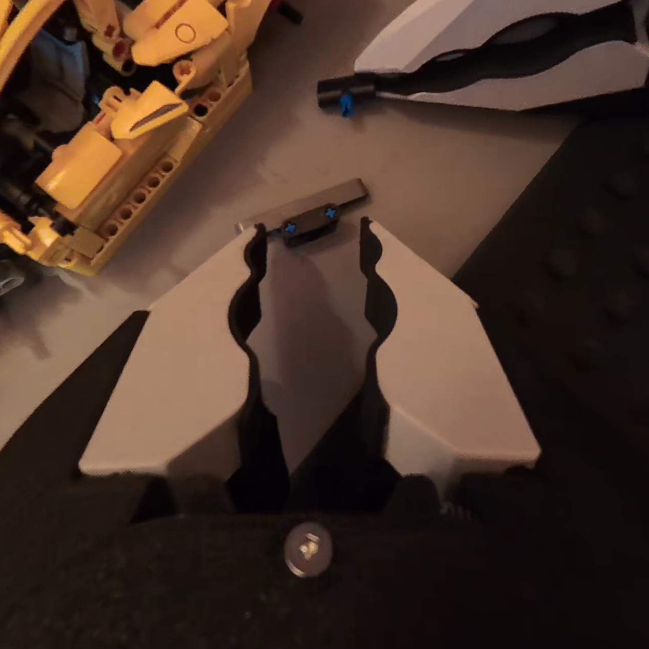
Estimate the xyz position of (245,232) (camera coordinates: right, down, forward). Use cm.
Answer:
(-2.3, -2.8, 11.9)

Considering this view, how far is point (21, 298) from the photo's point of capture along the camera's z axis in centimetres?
15.5

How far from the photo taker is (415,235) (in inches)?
6.60

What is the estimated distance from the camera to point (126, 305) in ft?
0.518

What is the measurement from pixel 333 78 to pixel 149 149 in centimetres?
8.7

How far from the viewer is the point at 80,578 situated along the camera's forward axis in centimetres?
5.2

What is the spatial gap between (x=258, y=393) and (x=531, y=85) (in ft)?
0.488

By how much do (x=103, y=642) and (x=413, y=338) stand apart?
0.212 feet

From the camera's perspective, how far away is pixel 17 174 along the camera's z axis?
113mm

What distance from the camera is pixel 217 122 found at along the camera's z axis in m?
0.157

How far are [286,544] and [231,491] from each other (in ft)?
0.368

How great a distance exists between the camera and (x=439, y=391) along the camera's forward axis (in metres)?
0.077

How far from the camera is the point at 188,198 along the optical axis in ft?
0.528

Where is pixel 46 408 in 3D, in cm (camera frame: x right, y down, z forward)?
(-4.8, 1.4, 7.4)

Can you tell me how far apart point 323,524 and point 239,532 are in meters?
0.010

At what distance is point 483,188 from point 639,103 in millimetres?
62

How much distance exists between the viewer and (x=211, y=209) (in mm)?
161

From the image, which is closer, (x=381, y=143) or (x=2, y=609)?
(x=2, y=609)

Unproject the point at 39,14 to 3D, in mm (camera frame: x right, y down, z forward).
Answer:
(-73, -80, 94)
